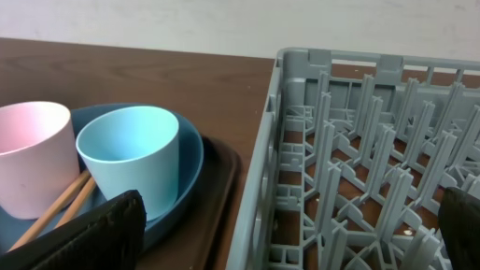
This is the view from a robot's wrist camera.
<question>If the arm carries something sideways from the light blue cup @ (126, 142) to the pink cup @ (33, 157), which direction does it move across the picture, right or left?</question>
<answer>left</answer>
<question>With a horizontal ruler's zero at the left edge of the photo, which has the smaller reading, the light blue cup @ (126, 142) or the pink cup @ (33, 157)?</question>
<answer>the pink cup</answer>
